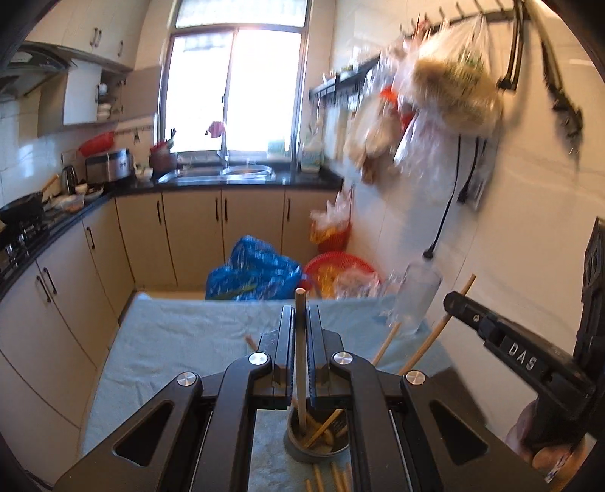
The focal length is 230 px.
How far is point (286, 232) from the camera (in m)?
1.456
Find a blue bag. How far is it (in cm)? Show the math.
Location: (255, 272)
Endpoints: (218, 268), (301, 268)
Size in pixels = 301 - 218 = 83 px
Actual size ~ 29.2 cm
Depth = focal length * actual size / size in pixels = 230 * 29.2 / 83 = 80.9 cm
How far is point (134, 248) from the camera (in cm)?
128.1
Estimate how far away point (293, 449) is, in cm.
21.7
